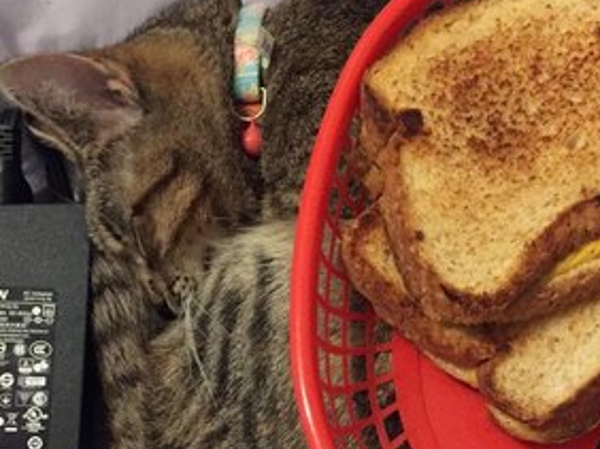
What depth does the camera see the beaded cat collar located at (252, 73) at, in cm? 60.1 cm
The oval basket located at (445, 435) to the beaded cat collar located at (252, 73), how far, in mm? 167 mm
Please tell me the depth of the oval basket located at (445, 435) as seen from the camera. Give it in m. 0.544 m
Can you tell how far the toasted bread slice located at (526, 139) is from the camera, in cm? 50.0 cm
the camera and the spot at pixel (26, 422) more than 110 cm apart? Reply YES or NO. NO
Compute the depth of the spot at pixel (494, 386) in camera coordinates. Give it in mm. 511 mm
